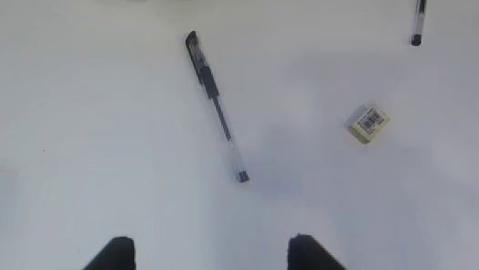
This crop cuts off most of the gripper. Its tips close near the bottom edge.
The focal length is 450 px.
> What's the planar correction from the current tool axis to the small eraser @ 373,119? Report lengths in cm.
Right: 15.2 centimetres, down: 5.2 centimetres
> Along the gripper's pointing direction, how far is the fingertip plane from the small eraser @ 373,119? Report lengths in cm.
About 30.2 centimetres
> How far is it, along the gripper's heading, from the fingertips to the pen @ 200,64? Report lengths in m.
About 0.321 metres
